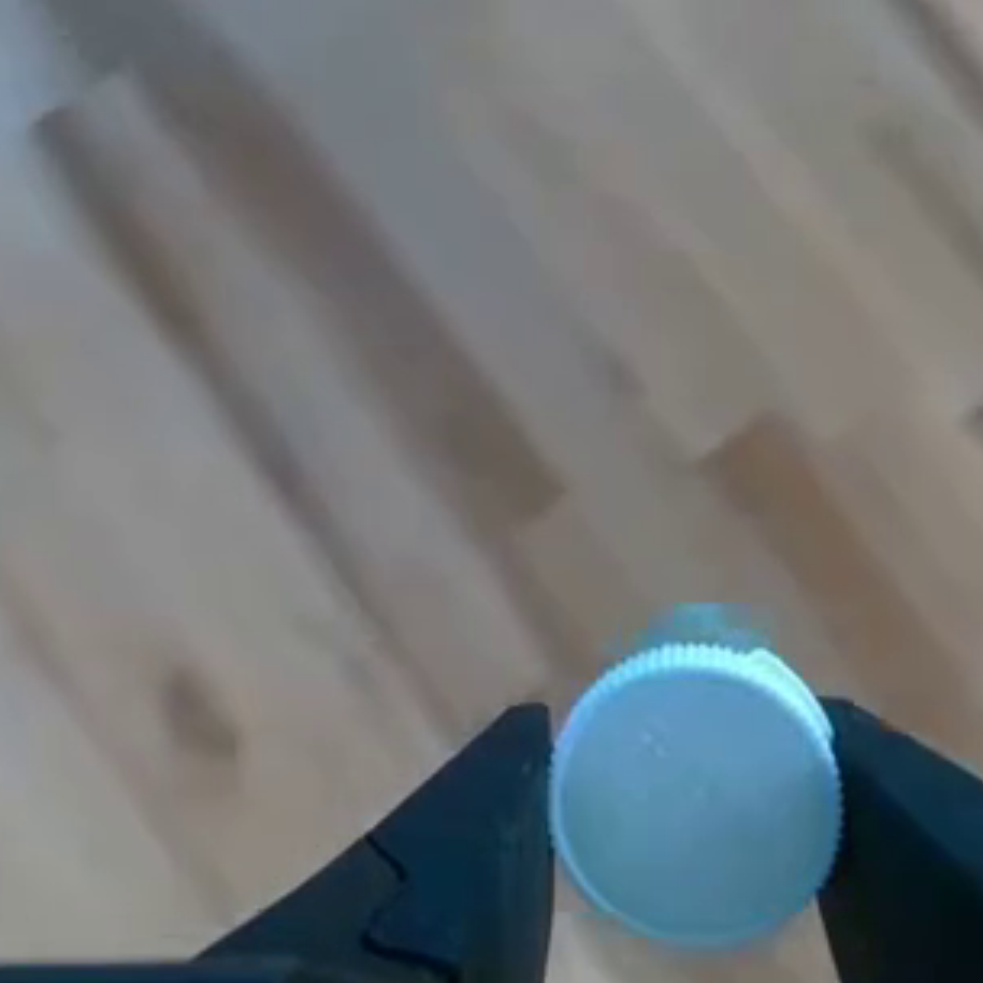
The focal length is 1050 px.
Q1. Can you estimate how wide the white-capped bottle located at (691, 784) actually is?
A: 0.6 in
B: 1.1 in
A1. B

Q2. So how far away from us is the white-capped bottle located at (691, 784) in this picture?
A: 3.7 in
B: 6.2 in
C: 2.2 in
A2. A

